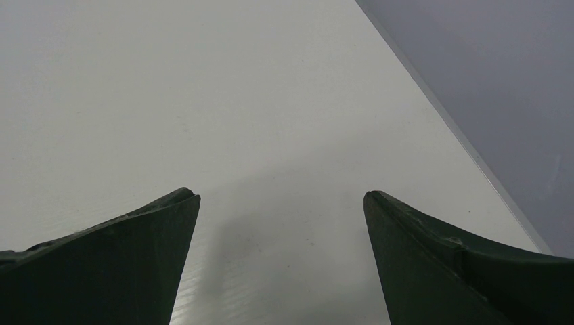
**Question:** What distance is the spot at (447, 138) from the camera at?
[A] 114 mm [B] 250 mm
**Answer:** B

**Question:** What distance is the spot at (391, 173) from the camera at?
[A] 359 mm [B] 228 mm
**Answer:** B

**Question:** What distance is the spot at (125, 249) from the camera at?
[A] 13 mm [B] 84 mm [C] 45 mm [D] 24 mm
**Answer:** B

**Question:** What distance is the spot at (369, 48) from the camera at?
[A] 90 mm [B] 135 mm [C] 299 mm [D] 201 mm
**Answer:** C

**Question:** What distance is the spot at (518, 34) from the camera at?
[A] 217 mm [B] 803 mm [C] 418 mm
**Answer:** A

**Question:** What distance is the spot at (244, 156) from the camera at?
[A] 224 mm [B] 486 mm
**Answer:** A

